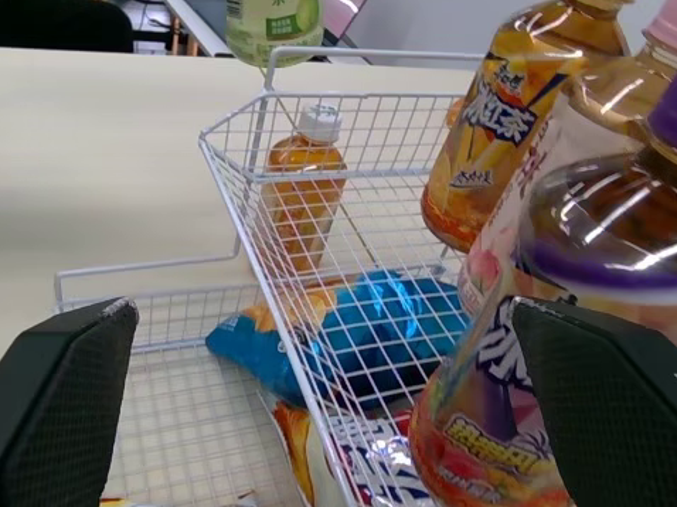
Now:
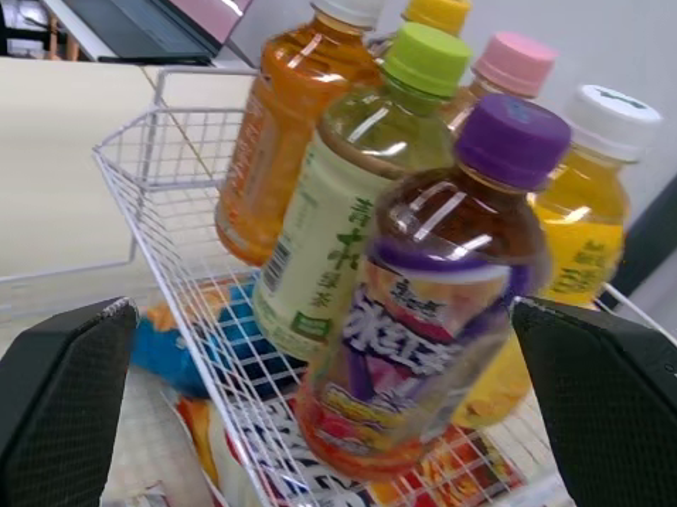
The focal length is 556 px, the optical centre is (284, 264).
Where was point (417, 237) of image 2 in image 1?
[587, 241]
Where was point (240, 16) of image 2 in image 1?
[355, 11]
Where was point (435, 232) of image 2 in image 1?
[617, 235]
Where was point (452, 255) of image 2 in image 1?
[640, 266]
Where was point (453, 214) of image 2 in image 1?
[641, 212]
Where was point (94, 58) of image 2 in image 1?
[211, 55]
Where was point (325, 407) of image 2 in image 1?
[447, 439]
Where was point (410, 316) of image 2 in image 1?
hidden
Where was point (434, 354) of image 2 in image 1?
hidden
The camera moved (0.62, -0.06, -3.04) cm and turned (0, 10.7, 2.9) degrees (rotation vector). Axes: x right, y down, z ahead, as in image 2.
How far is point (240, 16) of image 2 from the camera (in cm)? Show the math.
Match in image 1: (355, 11)
Lens distortion: small
With the camera's turn undone = (355, 11) rotated by (0, -10.7, -2.9) degrees = (238, 11)
Disparity in y = 11 - 16 = -5 px, too small to triangulate
Depth: about 118.5 cm
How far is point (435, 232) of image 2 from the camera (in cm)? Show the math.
Match in image 1: (617, 235)
Lens distortion: small
With the camera's turn undone = (617, 235) rotated by (0, -10.7, -2.9) degrees = (487, 225)
Disparity in x = 487 - 435 = 52 px
Pixels from centre = 487 - 284 = 203 px
Depth = (focal length * move right - pixels from centre * move ahead) / disparity = (556 * 0.62 - 203 * (-3.04)) / 52 = (344.72 - (-617.12)) / 52 = 961.84 / 52 = 18.5 cm
